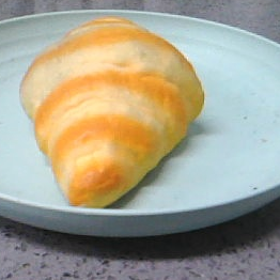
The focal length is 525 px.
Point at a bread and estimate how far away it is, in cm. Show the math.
Position in the image: (110, 109)
Endpoints: (43, 153), (179, 50)
Size in pixels = √((179 − 43)² + (153 − 50)²) = 171 px
Real size ≈ 7.4 cm
Depth = focal length × real size ÷ size in pixels = 525 × 7.4 ÷ 171 = 22.7 cm
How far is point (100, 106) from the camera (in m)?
0.21
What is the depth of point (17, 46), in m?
0.31
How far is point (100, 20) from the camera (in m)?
0.25
